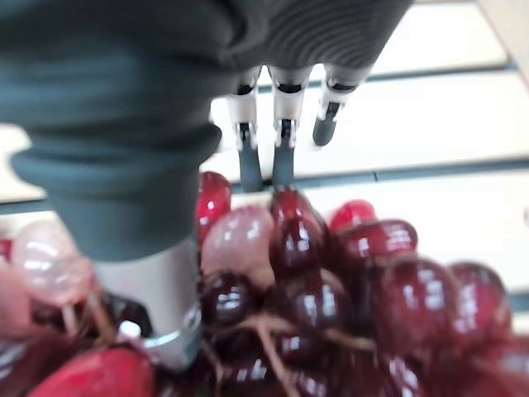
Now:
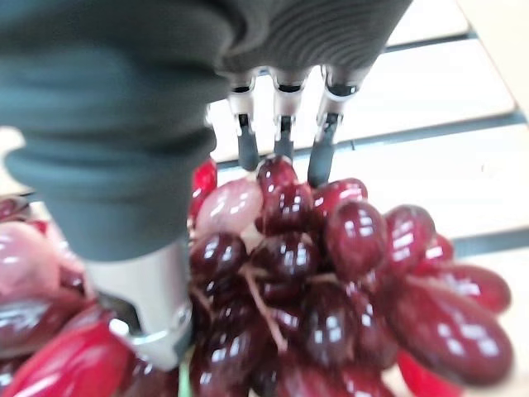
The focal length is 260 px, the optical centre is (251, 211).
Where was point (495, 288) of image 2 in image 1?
out of view
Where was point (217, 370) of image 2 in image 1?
out of view
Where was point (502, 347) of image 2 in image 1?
out of view
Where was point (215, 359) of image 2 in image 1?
out of view
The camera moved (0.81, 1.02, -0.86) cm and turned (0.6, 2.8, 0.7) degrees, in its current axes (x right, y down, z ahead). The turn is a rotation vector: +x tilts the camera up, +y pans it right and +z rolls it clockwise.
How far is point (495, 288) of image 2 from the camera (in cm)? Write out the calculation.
In image 1: out of view, so can't triangulate
Estimated depth ≈ 9.8 cm
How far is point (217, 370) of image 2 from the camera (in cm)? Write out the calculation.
In image 1: out of view, so can't triangulate
Estimated depth ≈ 9.2 cm
